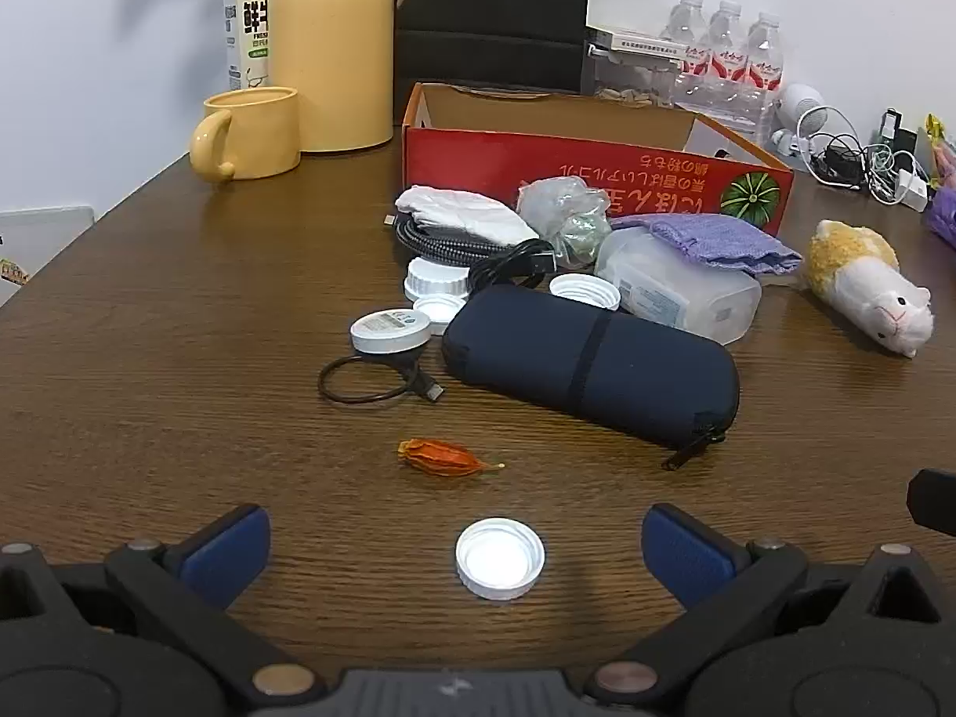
> Of the purple pouch and the white bottle cap located at [501, 557], is the white bottle cap located at [501, 557] the one that isn't nearer the camera?
A: yes
B: no
B
> In a left-right mirrored copy of this photo, which side shows the yellow thermos, left or right?
A: left
B: right
B
> If detections are sorted by top-left-origin y in ascending order, which comes first, the yellow thermos or the purple pouch?
A: the yellow thermos
B: the purple pouch
A
> Does `assert z(the yellow thermos) <= z(the dried orange husk)` pass, with z the distance along the camera's optical axis?
A: no
B: yes
A
> Switching sharp focus from the white bottle cap located at [501, 557] to the yellow thermos, should the focus distance move nearer or farther?
A: nearer
B: farther
B
> Which of the white bottle cap located at [501, 557] or the yellow thermos would a right-to-left scan of the image pass over second?
A: the yellow thermos
B: the white bottle cap
A
